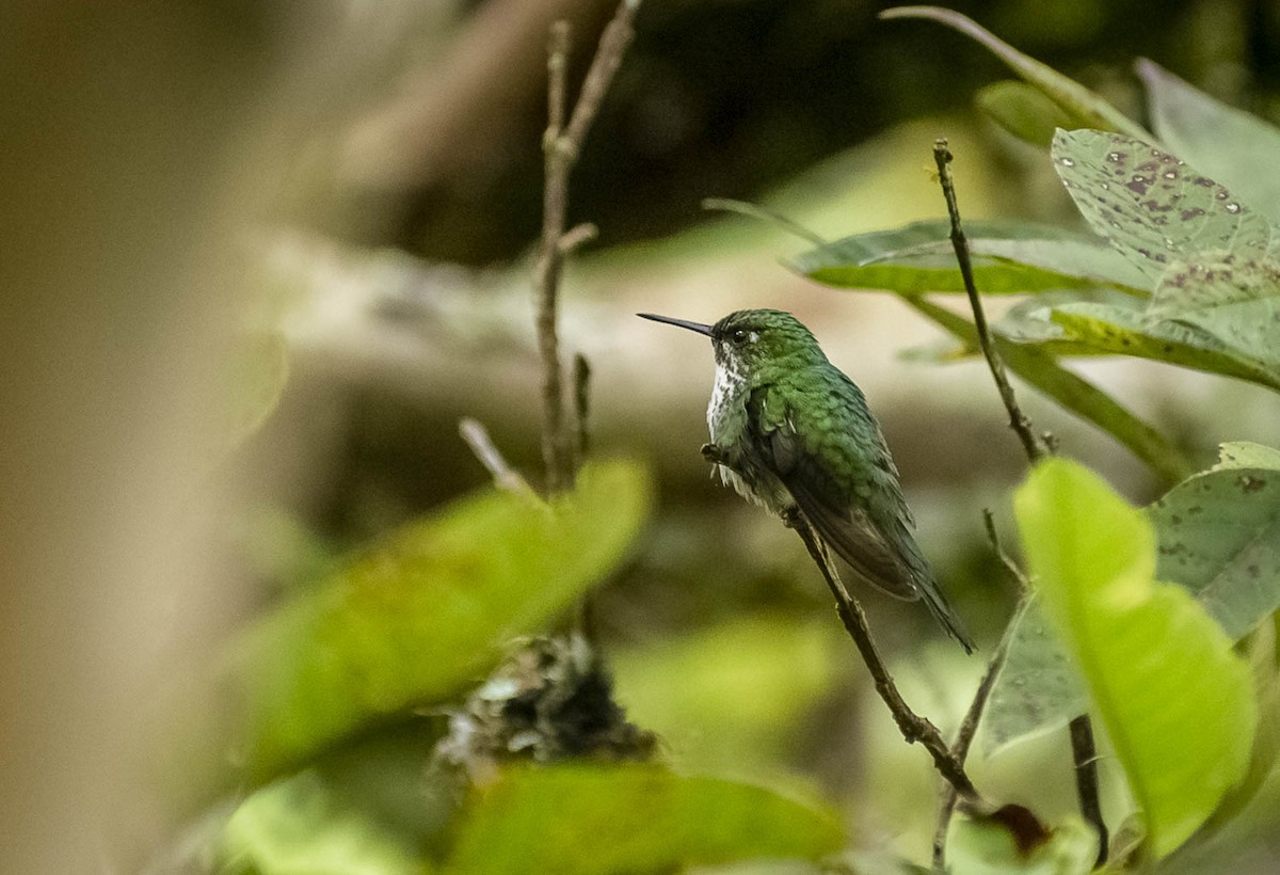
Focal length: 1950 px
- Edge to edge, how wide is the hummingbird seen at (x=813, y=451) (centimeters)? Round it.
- Approx. 3 cm
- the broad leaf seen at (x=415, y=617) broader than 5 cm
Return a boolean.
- False
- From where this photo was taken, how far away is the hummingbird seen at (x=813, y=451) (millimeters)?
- Approx. 366 mm
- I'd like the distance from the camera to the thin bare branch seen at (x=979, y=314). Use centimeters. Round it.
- Approx. 34 cm
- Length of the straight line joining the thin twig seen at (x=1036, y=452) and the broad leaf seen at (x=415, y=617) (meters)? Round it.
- Approx. 0.12 m
